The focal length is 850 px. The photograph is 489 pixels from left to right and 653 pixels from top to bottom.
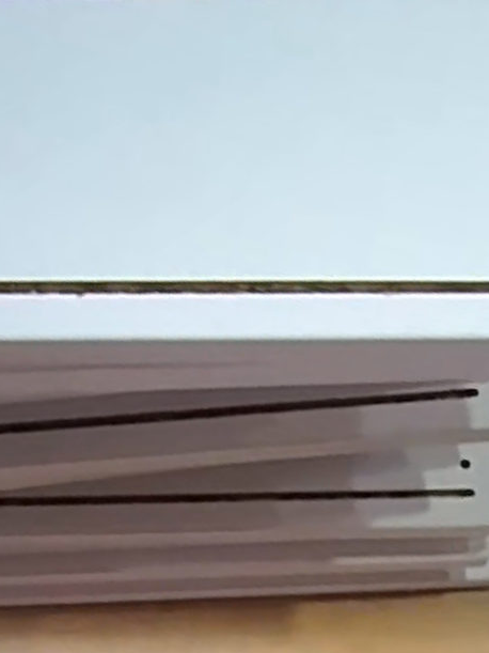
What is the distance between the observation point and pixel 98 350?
233 mm

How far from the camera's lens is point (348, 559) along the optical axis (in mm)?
367

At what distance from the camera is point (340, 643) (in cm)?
38.1

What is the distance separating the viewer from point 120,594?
1.271 feet

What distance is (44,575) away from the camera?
0.381 meters

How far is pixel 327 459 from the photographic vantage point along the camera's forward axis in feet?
1.183

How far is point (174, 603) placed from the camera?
0.390 metres

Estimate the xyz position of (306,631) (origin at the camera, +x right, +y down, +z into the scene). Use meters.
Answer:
(0.029, 0.142, 0.383)

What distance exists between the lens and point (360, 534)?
1.153 ft

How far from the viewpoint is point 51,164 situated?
572mm

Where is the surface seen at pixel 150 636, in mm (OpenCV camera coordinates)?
(-43, 142, 380)

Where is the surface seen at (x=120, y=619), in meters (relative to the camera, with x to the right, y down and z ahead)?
(-0.058, 0.137, 0.388)
